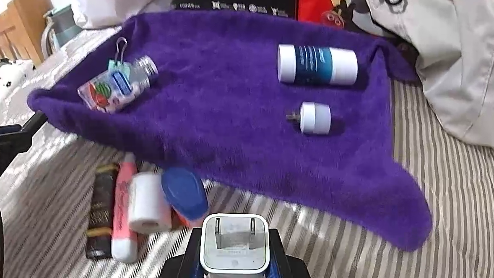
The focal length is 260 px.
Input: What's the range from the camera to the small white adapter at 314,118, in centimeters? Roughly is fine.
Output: 19 cm
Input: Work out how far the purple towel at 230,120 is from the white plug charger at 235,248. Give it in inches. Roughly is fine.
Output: 5 in
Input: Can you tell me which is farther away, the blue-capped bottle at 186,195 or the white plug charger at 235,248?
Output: the blue-capped bottle
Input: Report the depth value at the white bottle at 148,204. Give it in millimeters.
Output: 150 mm
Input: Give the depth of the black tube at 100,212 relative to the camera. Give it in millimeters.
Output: 166 mm
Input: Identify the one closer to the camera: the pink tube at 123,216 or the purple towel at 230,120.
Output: the pink tube
